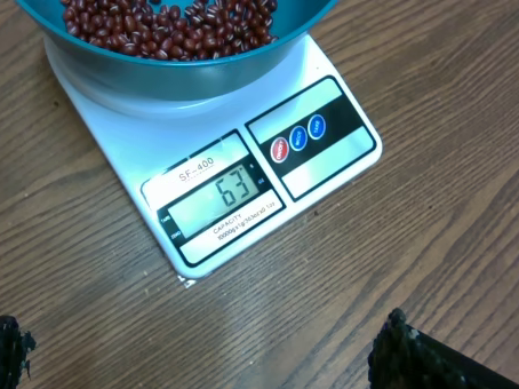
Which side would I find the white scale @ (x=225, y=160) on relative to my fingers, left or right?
right
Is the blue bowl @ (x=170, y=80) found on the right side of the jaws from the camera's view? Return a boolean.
false
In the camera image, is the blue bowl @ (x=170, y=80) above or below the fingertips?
above
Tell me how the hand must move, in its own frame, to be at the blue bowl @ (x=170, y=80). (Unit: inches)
left: 0.6 inches, up: 2.0 inches, forward: 3.6 inches
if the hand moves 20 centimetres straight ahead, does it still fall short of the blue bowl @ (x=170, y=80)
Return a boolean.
false
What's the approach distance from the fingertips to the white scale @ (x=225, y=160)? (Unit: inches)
about 5.5 inches
